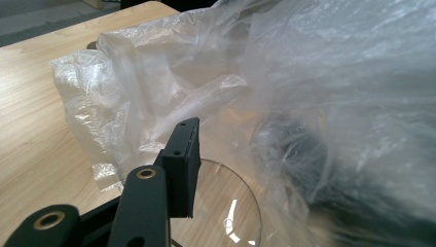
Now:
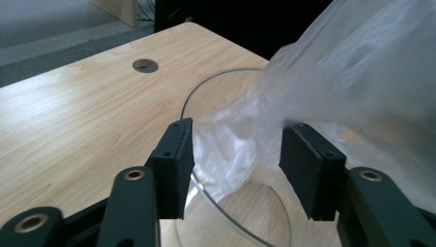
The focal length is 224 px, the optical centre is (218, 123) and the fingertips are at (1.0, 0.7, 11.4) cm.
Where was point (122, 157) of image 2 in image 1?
[73, 154]
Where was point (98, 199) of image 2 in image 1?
[42, 203]
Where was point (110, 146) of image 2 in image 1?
[58, 141]
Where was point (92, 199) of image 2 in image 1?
[33, 204]
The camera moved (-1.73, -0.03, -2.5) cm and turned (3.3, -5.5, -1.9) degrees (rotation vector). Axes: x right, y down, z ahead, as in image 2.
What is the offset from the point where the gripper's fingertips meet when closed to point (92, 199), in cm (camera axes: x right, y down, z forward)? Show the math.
Same point in image 1: (33, 204)
Lens distortion: small
Corrected for the turn = (33, 204) rotated by (-3.3, 5.5, 1.9) degrees = (61, 207)
Disparity in x = 61 - 92 = -31 px
Pixels from centre = 61 - 218 = -157 px
Depth = (focal length * move right - pixels from centre * move ahead) / disparity = (224 * (-1.73) - (-157) * (-2.5)) / (-31) = (-387.52 - 392.5) / (-31) = -780.02 / (-31) = 25.2 cm
Right of the camera = (x - centre x) * depth / focal length = (92 - 218) * 25.2 / 224 = -14.2 cm
Down from the camera = (y - centre y) * depth / focal length = (199 - 123) * 25.2 / 224 = 8.6 cm
From the fingertips = (right, down, depth) - fingertips = (-14.2, 8.6, 25.2) - (1.0, 0.7, 11.4) = (-15.2, 7.9, 13.8) cm
Would closing now pinch that exact spot? no
